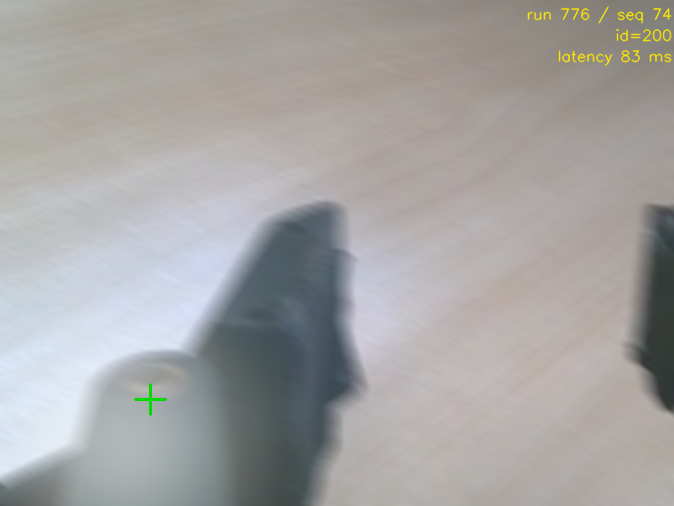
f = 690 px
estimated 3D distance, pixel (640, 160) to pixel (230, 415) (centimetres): 19
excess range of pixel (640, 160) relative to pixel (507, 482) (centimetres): 6
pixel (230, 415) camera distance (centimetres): 8
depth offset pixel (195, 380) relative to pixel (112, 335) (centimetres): -8
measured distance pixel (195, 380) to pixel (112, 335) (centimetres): 9
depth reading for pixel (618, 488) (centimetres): 17
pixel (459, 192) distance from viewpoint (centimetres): 19
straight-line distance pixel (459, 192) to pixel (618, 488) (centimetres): 9
